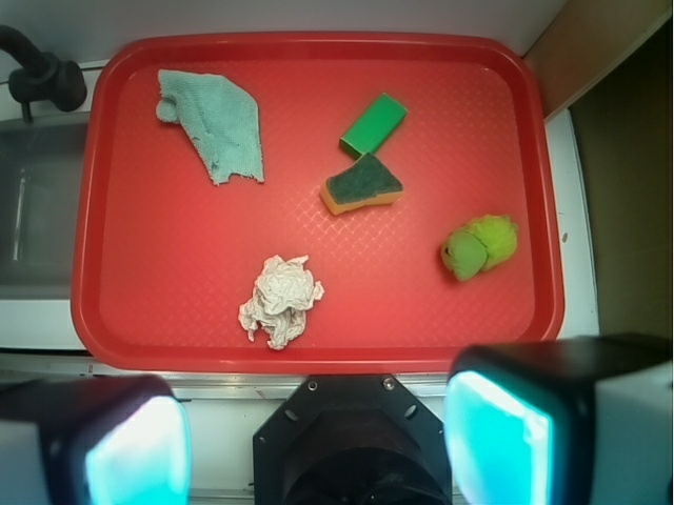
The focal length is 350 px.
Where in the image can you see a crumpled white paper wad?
[279,301]

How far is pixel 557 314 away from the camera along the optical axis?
288 millimetres

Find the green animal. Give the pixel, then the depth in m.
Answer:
[480, 245], 0.282 m

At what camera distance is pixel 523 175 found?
321 mm

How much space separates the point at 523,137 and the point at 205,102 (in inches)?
11.74

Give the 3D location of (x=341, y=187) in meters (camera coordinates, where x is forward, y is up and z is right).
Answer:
(0.294, 0.059, 0.018)

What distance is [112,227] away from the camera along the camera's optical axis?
29.7 centimetres

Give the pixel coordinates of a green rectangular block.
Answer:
(375, 123)

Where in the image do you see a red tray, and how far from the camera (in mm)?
[117,199], 300 mm

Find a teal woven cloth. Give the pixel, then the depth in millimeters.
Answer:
(216, 121), 305 millimeters

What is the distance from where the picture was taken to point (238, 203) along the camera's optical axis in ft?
0.991

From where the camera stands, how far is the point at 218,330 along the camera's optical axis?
0.947ft

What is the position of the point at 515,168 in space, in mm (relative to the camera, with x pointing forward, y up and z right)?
(321, 84, 185)

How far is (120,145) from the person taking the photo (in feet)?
0.997

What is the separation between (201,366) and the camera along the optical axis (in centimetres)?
27.0

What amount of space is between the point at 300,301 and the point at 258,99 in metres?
0.189

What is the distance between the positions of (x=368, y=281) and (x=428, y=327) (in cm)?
6.5

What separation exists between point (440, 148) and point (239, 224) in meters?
0.196

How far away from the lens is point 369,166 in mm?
296
